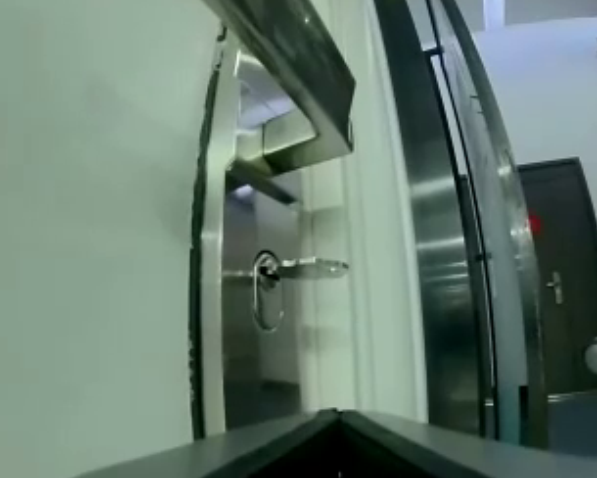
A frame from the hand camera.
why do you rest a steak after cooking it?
Resting lets the juices settle back into the meat so less runs out when you cut it.
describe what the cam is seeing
A close-up of a pale door with a shiny metal lever handle and a key in the lock below it, with a dark door in the background and the gripper at the bottom edge.
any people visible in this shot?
No, there's nobody in view.
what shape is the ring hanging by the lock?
a long, narrow oval
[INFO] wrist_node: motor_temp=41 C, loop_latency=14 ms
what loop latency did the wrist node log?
14 ms
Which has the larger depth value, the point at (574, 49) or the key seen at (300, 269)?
The point at (574, 49) is further.
